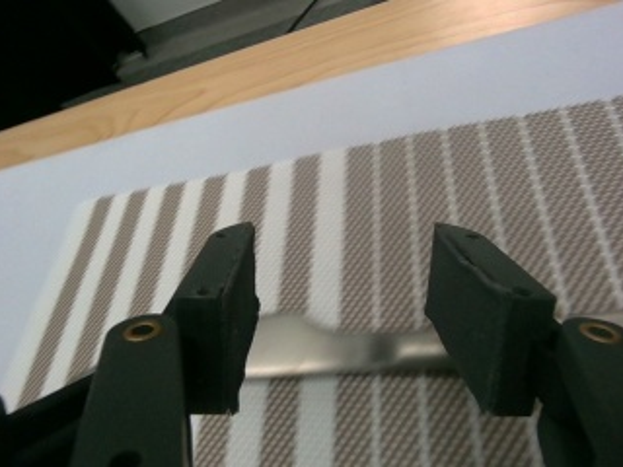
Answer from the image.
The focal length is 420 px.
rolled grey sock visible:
No
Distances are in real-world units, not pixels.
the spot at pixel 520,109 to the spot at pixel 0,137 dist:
40.7 centimetres
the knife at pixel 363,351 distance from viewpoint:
12.6 centimetres
